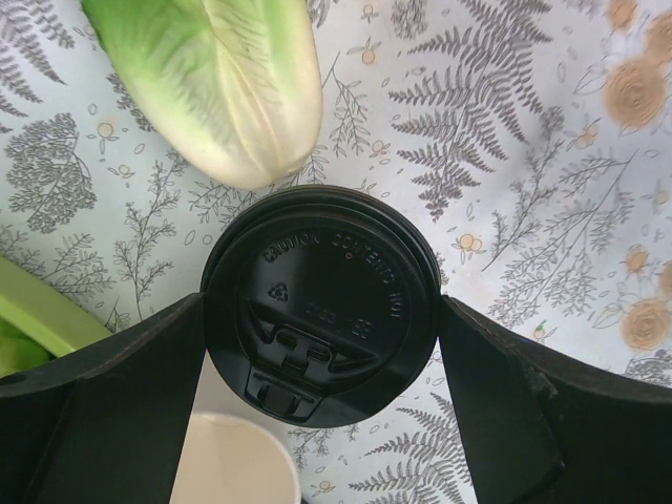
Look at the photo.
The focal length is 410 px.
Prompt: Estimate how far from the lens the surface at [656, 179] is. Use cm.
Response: About 29.4 centimetres.

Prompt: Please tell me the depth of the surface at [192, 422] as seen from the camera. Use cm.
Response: About 18.0 centimetres.

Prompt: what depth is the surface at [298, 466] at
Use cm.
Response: About 30.7 centimetres.

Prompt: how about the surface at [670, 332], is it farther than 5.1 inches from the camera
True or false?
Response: True.

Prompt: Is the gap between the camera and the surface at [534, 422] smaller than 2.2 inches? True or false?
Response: False.

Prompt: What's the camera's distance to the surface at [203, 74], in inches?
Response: About 6.9 inches.

